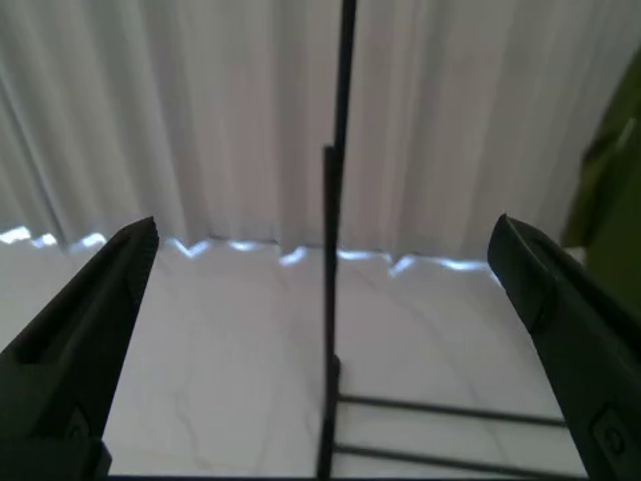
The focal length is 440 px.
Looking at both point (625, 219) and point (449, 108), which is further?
point (449, 108)

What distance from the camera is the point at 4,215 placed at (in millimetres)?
1714

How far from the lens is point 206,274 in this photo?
5.236 feet

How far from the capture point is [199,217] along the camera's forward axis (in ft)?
5.53

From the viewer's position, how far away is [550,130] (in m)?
1.33

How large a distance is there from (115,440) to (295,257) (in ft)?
2.88

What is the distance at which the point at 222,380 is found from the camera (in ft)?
3.98

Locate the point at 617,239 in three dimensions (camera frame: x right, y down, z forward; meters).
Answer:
(0.554, -0.001, 0.850)

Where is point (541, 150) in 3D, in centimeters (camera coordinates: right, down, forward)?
(66.7, -27.2, 136.3)

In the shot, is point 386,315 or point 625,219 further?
point 386,315

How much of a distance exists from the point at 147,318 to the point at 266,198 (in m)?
0.59

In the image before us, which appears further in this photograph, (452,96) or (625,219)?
(452,96)

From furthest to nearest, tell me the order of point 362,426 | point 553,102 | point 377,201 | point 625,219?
point 377,201, point 553,102, point 362,426, point 625,219

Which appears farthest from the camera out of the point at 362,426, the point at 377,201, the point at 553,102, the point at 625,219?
the point at 377,201

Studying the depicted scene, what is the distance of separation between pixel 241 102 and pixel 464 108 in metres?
0.70

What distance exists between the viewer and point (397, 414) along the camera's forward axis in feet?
3.74

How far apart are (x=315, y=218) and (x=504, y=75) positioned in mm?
771

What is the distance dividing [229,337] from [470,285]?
863 millimetres

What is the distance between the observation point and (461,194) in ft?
5.00

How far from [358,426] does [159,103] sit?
113.6 cm

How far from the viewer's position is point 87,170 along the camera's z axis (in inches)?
60.20

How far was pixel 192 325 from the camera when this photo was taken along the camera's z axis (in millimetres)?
1387

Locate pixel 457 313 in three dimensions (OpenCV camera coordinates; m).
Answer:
(0.449, 0.241, 1.467)
